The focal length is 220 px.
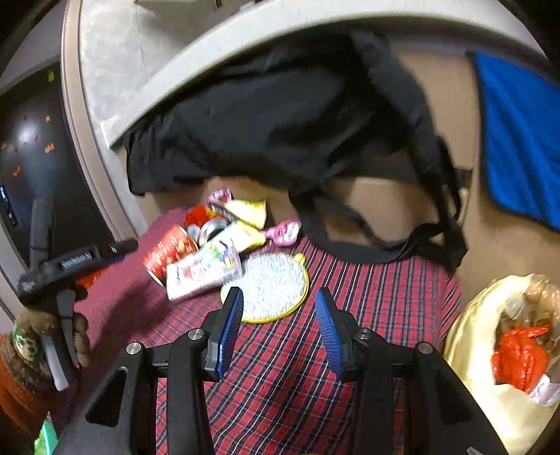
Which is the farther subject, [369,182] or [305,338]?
[369,182]

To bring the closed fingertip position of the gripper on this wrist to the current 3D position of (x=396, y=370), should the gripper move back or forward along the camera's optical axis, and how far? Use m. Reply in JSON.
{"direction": "back", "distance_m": 0.068}

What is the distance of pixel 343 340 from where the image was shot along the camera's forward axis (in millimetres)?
75

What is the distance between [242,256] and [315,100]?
0.238 m

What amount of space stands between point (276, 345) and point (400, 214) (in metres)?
0.206

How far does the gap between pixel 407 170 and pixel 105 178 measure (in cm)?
86.7

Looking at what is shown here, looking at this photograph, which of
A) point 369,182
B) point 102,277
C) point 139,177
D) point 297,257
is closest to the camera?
point 369,182

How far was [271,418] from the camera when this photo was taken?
0.435 ft

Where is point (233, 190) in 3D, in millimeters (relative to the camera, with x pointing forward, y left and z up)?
(373, 80, 83)

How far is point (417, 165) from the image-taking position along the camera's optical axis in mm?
143

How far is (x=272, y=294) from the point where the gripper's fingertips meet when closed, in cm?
10.8

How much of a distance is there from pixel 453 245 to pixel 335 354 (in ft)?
0.669

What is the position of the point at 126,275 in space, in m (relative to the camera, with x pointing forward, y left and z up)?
(0.350, 0.305, -0.078)

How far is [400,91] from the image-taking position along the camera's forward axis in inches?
4.54

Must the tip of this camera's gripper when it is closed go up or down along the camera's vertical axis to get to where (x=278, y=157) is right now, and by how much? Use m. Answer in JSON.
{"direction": "up", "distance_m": 0.127}

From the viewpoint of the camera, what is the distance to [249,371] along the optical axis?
174 millimetres

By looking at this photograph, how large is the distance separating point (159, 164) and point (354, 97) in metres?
0.413

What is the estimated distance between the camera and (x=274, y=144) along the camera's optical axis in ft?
0.743

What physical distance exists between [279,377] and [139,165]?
54.9 centimetres

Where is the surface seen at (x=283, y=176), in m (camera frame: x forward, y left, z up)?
(0.250, -0.006, 0.073)

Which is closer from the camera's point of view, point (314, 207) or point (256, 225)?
point (314, 207)

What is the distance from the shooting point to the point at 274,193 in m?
0.327

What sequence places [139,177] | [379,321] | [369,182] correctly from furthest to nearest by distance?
1. [139,177]
2. [369,182]
3. [379,321]

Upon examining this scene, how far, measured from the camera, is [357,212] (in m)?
0.264

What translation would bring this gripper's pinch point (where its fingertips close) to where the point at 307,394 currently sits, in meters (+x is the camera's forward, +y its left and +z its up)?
(0.017, -0.024, -0.096)

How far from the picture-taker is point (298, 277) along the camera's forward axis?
246 millimetres

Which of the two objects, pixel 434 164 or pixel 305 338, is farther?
pixel 305 338
